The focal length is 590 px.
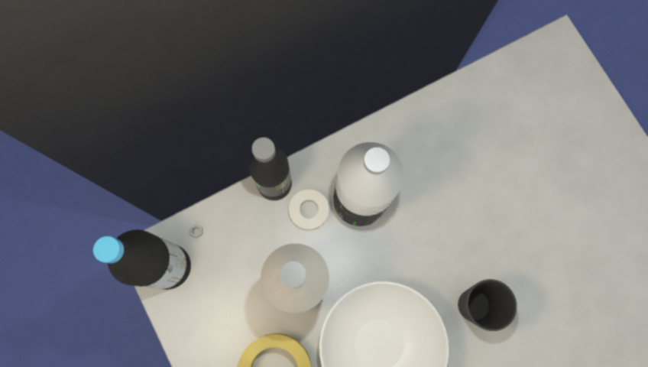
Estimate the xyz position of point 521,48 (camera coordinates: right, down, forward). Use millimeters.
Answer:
(359, -245, 1077)

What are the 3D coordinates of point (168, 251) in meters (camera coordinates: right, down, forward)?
(-0.220, 0.097, 0.838)

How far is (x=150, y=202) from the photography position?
1.396 metres

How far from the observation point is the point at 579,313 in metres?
0.982

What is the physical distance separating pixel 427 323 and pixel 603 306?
30.3 cm

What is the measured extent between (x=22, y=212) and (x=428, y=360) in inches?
56.77

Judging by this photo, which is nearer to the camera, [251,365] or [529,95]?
[251,365]

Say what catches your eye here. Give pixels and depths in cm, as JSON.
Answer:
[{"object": "bottle", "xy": [366, 184], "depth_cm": 74.4}, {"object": "cup", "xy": [488, 305], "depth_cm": 97.8}]

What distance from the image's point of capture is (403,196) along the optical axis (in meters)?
1.017

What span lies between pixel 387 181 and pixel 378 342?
339mm

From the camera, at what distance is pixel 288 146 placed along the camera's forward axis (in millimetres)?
1546

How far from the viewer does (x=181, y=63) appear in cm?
85.5

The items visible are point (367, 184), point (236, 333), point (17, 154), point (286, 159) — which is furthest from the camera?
point (17, 154)

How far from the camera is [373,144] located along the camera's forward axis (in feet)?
2.567

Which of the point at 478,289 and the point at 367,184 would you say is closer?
the point at 367,184

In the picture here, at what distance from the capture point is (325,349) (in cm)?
91.7

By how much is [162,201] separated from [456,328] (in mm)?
788

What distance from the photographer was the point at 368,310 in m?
0.968
